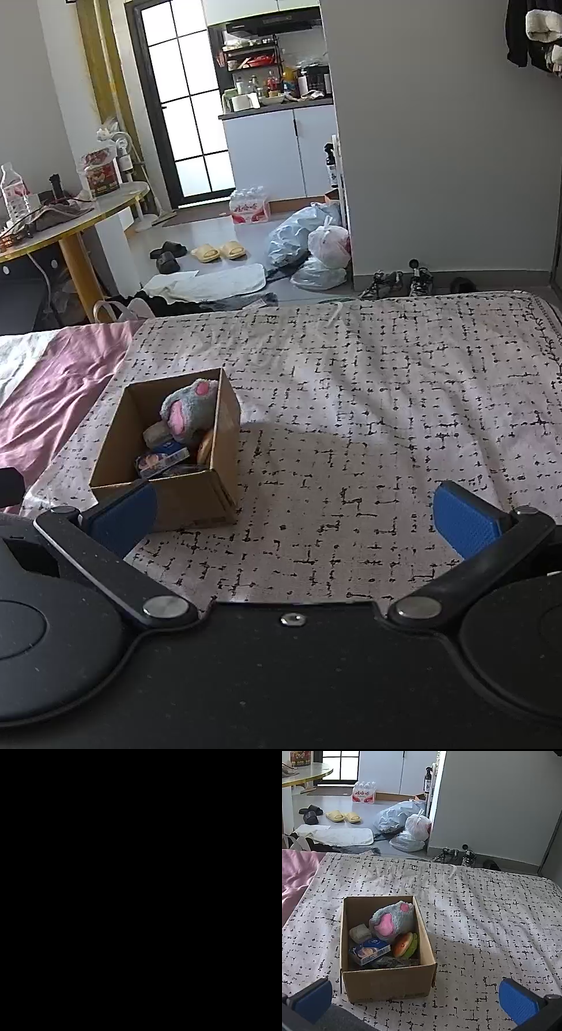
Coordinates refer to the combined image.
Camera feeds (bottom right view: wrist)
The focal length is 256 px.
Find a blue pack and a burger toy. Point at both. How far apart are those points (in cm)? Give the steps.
Blue pack: pixel (370, 951), depth ~ 48.4 cm
Burger toy: pixel (406, 945), depth ~ 49.8 cm
Offset across the image ~ 7.0 cm
Depth offset = 49.8 - 48.4 = 1.4 cm
Distance = sqrt(offset across the image**2 + depth offset**2) = sqrt(7.0**2 + 1.4**2) = 7.1 cm
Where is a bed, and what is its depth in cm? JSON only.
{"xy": [489, 913], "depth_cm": 70.0}
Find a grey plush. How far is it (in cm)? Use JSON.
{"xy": [392, 920], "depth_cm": 50.0}
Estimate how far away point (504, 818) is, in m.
1.636
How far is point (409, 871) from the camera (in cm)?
80.4
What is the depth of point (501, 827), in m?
1.688
